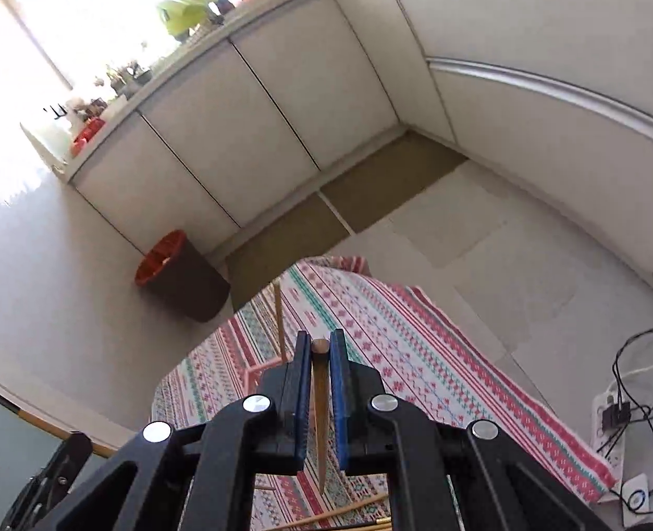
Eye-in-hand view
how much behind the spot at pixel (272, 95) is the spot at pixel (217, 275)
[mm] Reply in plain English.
In this image, the spot at pixel (217, 275) is behind the spot at pixel (272, 95) by roughly 161 millimetres.
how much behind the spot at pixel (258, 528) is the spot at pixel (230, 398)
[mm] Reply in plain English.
In this image, the spot at pixel (230, 398) is behind the spot at pixel (258, 528) by roughly 190 millimetres.
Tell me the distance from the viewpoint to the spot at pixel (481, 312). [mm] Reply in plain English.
The camera depth at the spot at pixel (481, 312) is 686 millimetres.
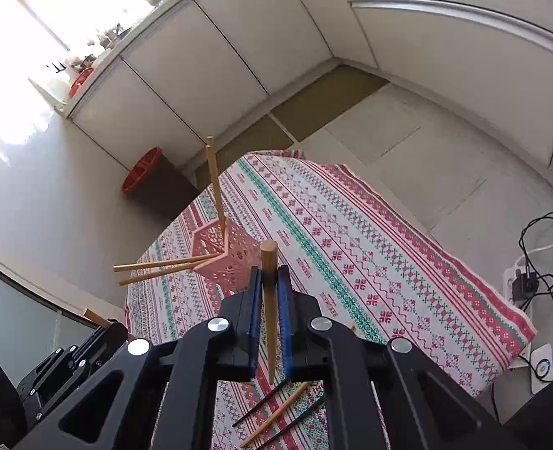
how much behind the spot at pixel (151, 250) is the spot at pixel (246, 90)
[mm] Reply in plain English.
In this image, the spot at pixel (246, 90) is behind the spot at pixel (151, 250) by roughly 475 millimetres.
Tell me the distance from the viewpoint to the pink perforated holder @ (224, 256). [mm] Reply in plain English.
The camera depth at the pink perforated holder @ (224, 256) is 335 millimetres.
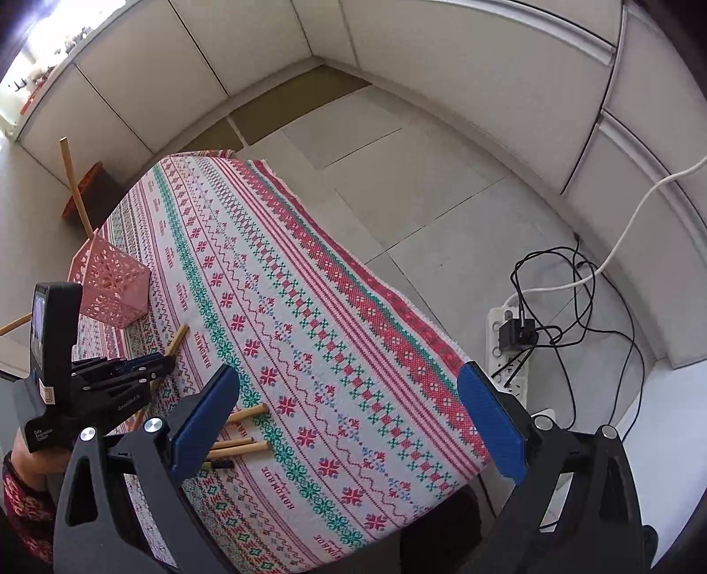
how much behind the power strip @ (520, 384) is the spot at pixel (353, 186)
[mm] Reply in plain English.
In this image, the spot at pixel (353, 186) is behind the power strip @ (520, 384) by roughly 250 millimetres.
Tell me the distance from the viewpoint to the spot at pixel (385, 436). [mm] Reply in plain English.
The camera depth at the spot at pixel (385, 436) is 171 millimetres.
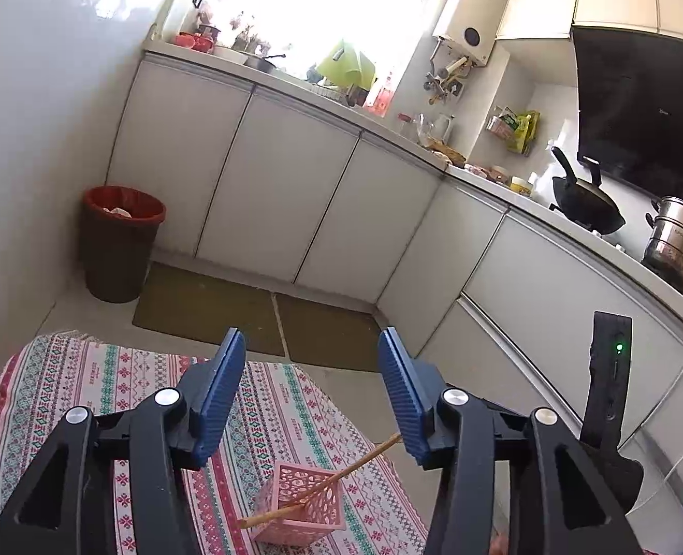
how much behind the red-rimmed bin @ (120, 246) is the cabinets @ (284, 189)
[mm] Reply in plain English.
In this image, the cabinets @ (284, 189) are behind the red-rimmed bin @ (120, 246) by roughly 351 millimetres.
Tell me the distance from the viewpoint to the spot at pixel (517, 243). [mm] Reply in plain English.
The camera depth at the spot at pixel (517, 243) is 872 millimetres.
